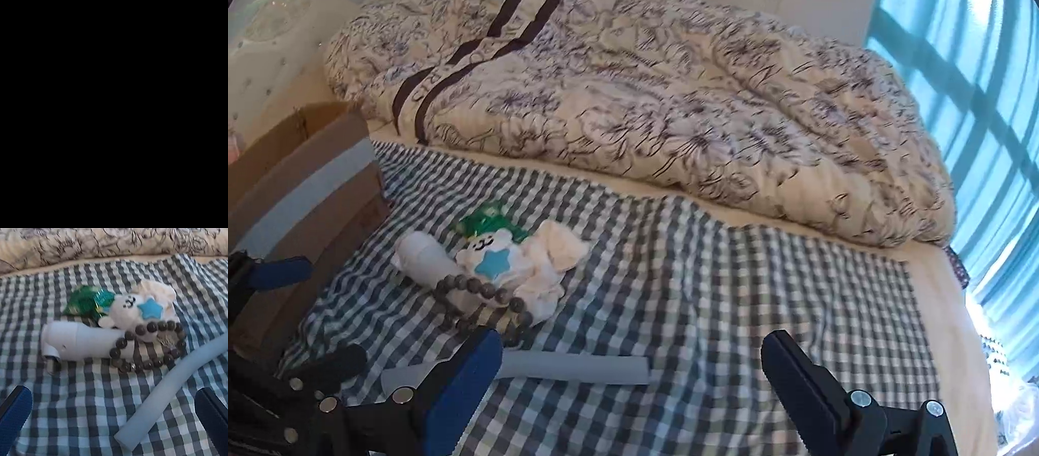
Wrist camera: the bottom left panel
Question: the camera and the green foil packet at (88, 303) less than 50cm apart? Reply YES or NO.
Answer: YES.

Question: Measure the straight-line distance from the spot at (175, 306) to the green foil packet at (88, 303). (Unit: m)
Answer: Around 0.124m, point to point.

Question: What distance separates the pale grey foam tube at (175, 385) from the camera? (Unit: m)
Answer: It's 0.196m away.

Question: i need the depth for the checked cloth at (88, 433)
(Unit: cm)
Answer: 16.2cm from the camera.

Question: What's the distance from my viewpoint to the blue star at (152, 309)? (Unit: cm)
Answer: Estimated at 20.5cm.

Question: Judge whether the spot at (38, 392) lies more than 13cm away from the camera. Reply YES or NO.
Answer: YES.

